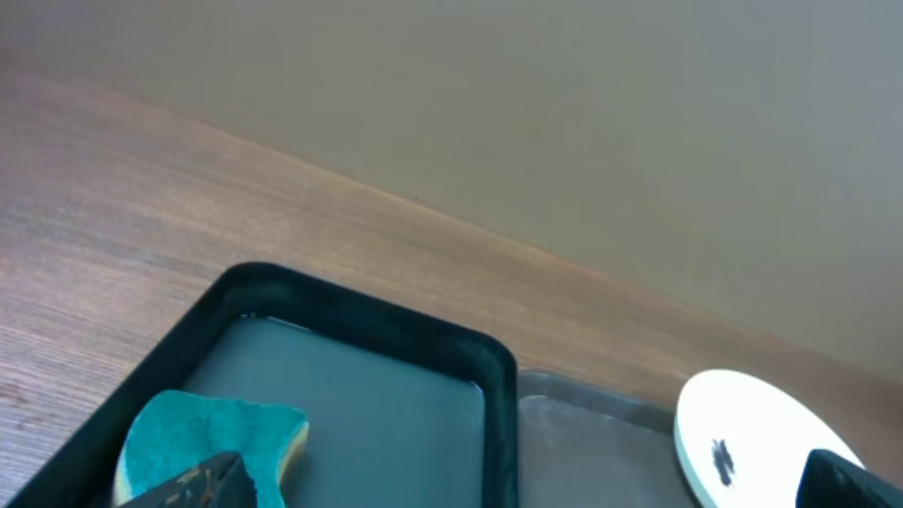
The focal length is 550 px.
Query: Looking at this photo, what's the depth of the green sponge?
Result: 0.234 metres
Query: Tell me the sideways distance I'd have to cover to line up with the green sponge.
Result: left by 0.146 metres
